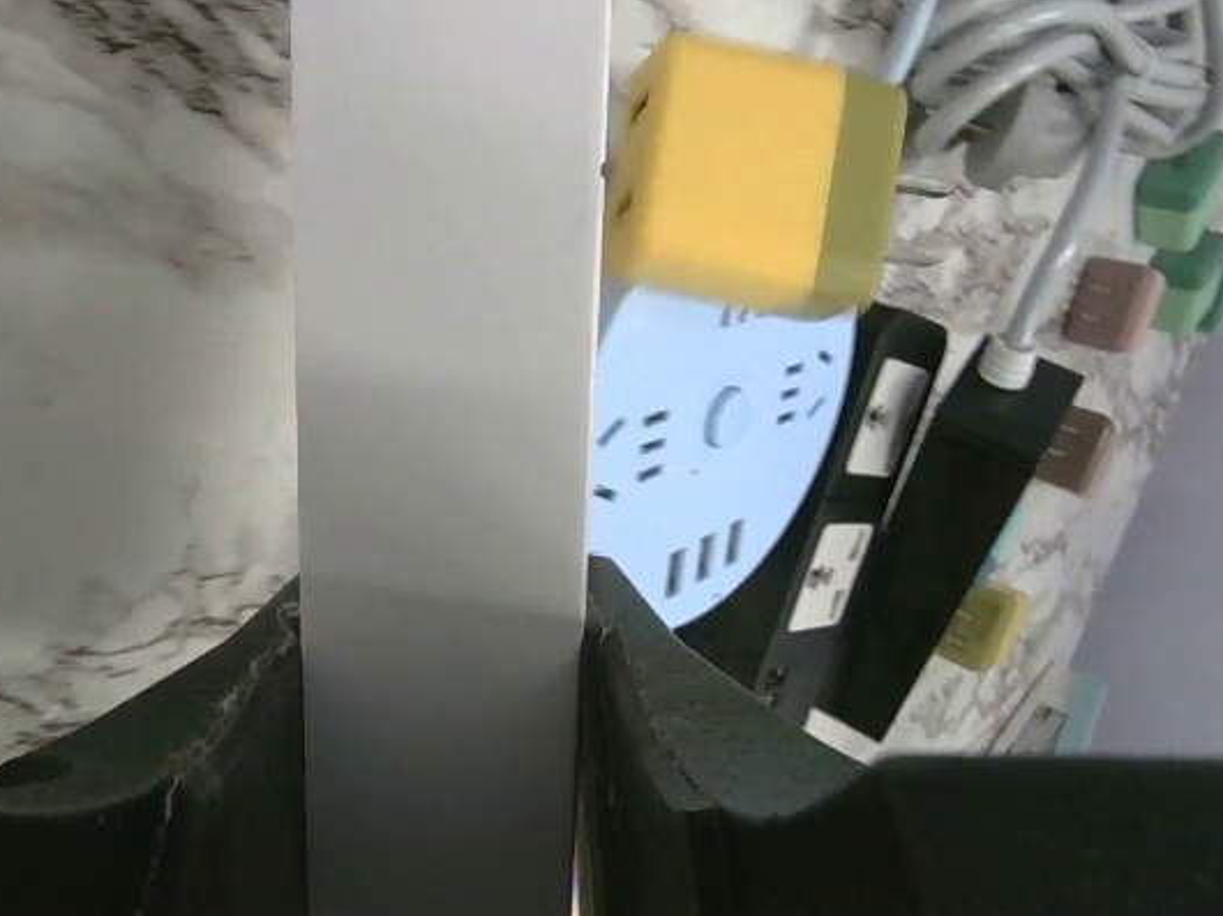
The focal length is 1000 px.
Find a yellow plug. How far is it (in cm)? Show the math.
Pixel: (753, 169)
Edge pixels: (728, 305), (778, 51)
Span in pixels = √((778 − 728)² + (305 − 51)²) = 259 px
Physical span ≈ 4.3 cm
Depth = focal length × physical span ÷ span in pixels = 1000 × 4.3 ÷ 259 = 16.6 cm
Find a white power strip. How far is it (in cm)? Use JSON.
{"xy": [444, 236], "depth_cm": 9.7}
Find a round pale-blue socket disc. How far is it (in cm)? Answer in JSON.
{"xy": [723, 444], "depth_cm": 23.2}
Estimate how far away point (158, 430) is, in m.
0.163
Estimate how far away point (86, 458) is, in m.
0.156
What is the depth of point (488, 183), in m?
0.096
